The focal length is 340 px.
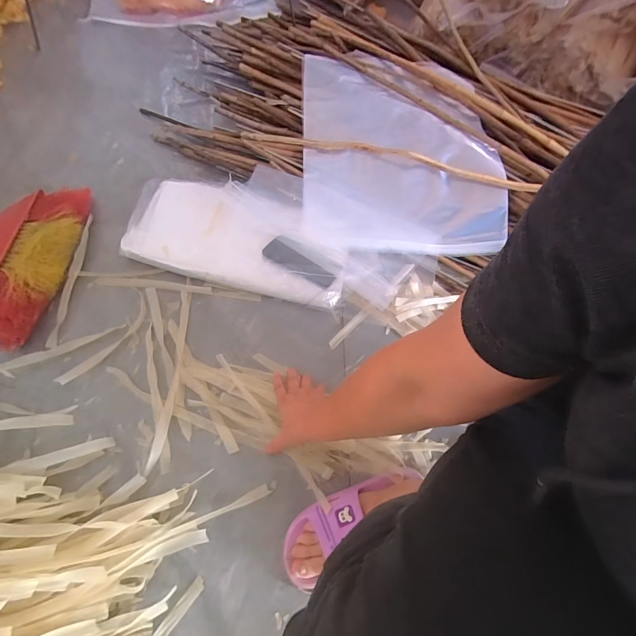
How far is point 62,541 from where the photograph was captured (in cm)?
45.0

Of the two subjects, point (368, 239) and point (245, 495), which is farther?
point (368, 239)

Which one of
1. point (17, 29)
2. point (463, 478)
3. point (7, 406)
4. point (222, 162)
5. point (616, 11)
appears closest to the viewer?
point (463, 478)

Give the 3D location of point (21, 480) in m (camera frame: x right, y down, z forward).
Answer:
(-0.402, 0.220, 0.461)

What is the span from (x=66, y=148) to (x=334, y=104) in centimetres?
97.4

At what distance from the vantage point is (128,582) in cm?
46.2

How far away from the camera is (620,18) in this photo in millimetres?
932

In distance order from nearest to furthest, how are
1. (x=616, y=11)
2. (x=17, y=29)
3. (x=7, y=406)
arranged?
(x=7, y=406) < (x=616, y=11) < (x=17, y=29)

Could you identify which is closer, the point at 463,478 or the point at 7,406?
the point at 463,478

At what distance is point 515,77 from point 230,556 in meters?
1.528

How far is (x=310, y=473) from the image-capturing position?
0.561 metres

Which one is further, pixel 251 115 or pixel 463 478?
pixel 251 115

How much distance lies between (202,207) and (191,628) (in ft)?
2.395

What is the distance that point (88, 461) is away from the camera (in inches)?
21.25

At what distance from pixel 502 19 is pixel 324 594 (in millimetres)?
1458

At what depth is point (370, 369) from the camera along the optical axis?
0.345m

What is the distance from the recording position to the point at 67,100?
1.151 meters

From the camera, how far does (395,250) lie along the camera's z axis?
2.484ft

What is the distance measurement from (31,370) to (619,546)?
2.527ft

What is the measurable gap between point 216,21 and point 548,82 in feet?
3.845

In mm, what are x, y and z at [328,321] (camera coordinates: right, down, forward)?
(21, 7, 702)

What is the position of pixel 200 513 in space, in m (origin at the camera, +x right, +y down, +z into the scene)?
(-0.179, 0.298, 0.518)

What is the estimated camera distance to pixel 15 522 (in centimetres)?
44.3
